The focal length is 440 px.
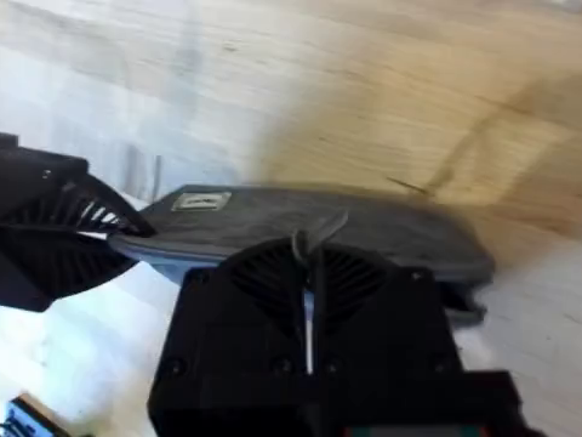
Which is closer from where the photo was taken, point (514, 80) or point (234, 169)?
point (514, 80)

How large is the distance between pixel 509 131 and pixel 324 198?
0.124 meters

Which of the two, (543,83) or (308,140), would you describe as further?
(308,140)

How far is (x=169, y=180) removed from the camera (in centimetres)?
39.2

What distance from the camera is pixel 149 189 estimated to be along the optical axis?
0.403m

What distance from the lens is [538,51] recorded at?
25.8 centimetres

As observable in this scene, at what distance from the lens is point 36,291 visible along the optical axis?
25.4cm

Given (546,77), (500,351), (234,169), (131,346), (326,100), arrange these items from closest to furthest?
(546,77)
(500,351)
(326,100)
(234,169)
(131,346)

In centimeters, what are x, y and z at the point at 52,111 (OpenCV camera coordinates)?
(-23.6, -10.7, 44.5)

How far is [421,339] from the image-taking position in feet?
0.385

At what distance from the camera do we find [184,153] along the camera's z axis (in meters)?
0.381

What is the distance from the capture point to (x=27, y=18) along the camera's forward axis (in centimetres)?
44.6

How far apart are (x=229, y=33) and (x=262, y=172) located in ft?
0.369

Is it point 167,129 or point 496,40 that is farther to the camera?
point 167,129

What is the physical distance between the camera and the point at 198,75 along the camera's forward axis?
0.365m

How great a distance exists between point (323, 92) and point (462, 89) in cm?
9.6

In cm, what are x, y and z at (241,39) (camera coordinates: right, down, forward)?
(-3.8, -13.9, 34.4)

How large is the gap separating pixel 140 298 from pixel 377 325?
0.348 metres

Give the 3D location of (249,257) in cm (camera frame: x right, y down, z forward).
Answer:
(-1.5, 1.4, 16.3)

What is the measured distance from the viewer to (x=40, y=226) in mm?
254

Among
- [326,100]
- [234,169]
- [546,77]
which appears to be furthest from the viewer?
[234,169]

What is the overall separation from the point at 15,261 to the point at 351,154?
8.59 inches

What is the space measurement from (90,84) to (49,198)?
21.2cm
